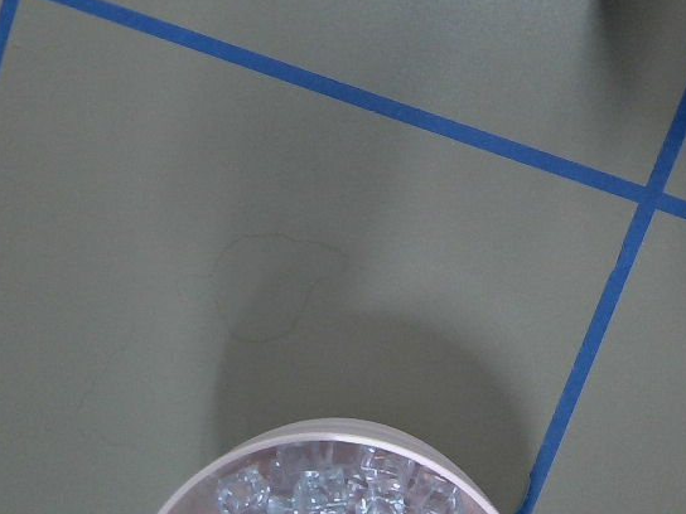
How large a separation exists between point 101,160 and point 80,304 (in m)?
0.091

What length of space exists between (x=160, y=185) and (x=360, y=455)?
0.648 feet

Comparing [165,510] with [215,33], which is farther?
[215,33]

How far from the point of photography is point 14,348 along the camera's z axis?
0.379 meters

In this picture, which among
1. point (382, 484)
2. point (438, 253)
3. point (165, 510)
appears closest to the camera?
point (165, 510)

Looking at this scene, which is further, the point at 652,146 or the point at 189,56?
the point at 189,56

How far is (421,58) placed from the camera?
0.334 m

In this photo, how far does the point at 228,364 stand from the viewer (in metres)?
0.364

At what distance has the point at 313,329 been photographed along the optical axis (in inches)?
14.03

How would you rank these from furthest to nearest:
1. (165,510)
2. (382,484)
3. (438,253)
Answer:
1. (438,253)
2. (382,484)
3. (165,510)

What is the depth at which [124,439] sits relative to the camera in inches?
14.82

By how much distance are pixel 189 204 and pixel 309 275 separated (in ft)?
0.278

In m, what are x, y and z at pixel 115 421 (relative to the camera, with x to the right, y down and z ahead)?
(-0.144, 0.105, 0.376)

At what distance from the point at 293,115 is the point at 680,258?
23.9 cm

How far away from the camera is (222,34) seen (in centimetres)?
34.5

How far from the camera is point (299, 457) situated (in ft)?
1.071

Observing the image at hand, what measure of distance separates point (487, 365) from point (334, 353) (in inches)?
3.62

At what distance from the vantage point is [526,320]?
1.122 ft

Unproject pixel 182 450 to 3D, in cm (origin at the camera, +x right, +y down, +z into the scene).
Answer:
(-10.1, 12.2, 37.3)

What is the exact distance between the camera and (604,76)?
0.324 m

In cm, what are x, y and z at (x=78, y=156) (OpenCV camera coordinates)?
(-16.2, -6.1, 36.2)

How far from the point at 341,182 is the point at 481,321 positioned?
0.118 meters

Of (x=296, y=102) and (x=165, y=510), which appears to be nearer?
(x=165, y=510)
